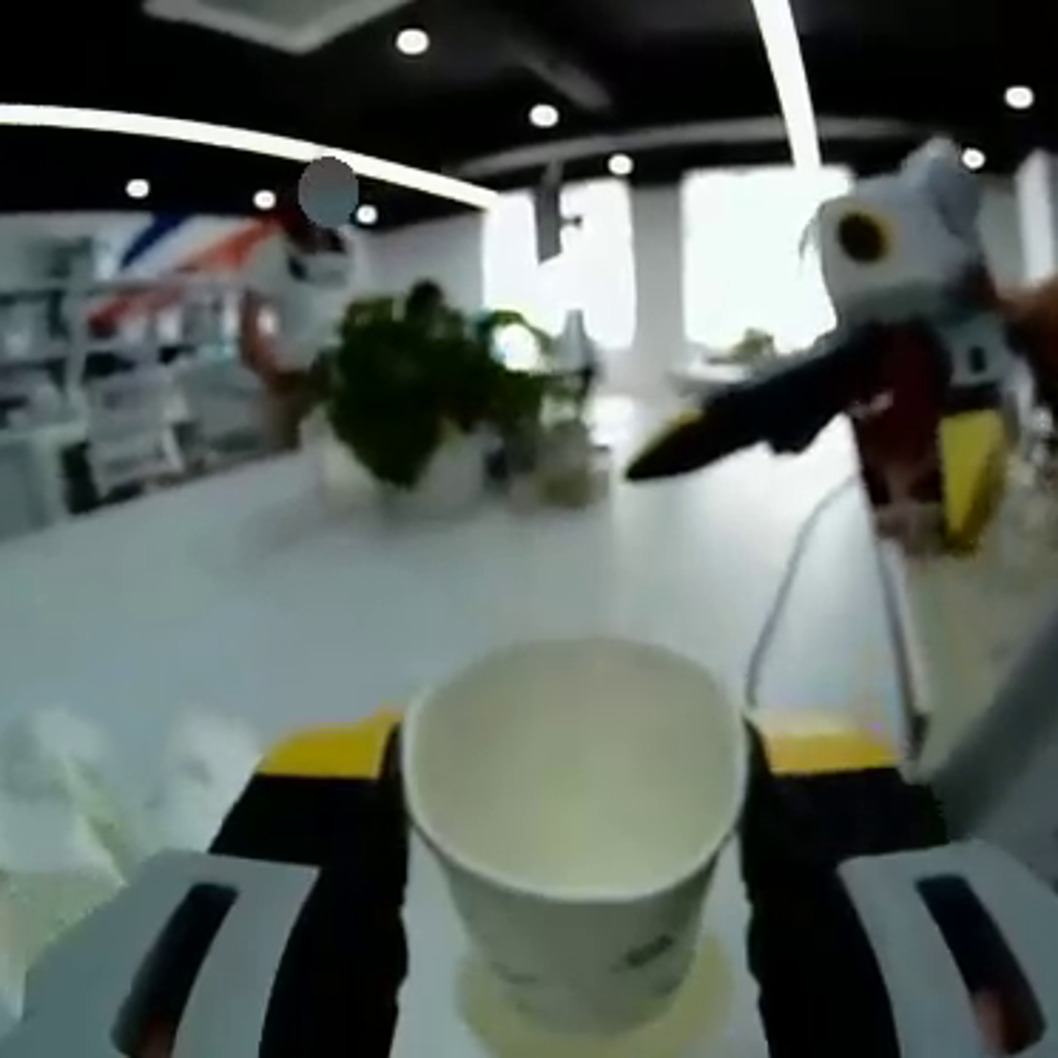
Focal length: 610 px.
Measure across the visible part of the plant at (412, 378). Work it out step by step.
True size ≈ 29.1 cm
Endpoints: (331, 423), (521, 319)
Apparent size = √((521 − 331)² + (423 − 319)²) = 217 px
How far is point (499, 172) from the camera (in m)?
5.132
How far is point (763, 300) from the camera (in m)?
4.825
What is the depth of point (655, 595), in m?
0.556
